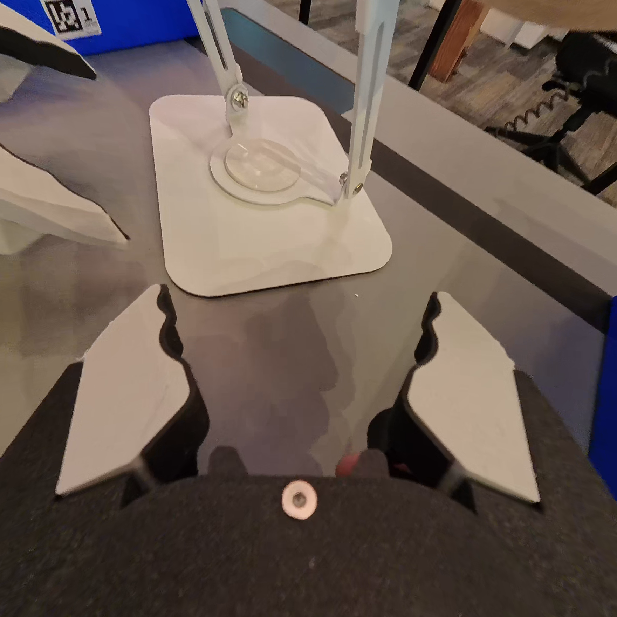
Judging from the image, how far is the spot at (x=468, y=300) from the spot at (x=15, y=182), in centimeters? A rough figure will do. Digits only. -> 27
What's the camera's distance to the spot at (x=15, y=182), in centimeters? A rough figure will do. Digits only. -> 12
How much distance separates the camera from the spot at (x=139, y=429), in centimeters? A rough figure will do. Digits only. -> 6
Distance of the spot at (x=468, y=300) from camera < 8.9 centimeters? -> No.
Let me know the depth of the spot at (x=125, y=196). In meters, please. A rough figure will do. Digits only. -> 0.20
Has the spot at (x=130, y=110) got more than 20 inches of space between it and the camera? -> No.
